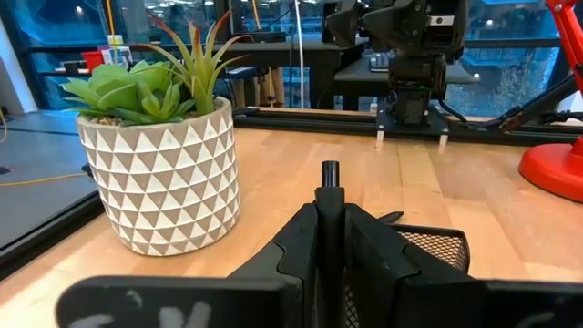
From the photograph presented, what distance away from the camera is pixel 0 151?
2.728 metres

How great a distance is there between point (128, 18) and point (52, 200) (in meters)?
2.242

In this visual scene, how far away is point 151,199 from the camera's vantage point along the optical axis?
0.239m

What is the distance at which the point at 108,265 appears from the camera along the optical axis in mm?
261

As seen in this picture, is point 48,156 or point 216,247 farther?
point 48,156

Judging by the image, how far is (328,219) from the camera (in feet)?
0.324

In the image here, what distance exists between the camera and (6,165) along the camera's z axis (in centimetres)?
246.5

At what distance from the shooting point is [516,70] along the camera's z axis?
280.8cm

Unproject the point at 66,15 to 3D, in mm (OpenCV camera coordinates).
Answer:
(-2582, -1726, 3315)

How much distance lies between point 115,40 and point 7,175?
1.360m

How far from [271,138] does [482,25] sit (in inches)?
122.73

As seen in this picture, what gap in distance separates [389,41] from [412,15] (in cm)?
3.4

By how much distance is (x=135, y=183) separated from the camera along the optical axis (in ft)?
0.758

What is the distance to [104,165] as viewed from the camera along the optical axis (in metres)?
0.229

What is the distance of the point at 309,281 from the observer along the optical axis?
71mm

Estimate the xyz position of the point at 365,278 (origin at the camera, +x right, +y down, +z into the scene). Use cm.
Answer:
(1.8, 2.9, 7.6)

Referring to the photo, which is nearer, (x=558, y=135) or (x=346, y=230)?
(x=346, y=230)

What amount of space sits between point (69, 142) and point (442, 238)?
361.1cm

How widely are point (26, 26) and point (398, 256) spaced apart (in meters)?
4.908

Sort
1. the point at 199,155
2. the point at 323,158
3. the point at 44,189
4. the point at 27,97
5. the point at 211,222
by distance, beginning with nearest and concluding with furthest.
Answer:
the point at 199,155 < the point at 211,222 < the point at 323,158 < the point at 44,189 < the point at 27,97

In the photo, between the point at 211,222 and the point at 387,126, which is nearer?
the point at 211,222

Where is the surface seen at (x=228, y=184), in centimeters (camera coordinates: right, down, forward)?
(-6.2, 1.6, 27.7)

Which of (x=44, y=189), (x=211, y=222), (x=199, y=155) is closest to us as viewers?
(x=199, y=155)
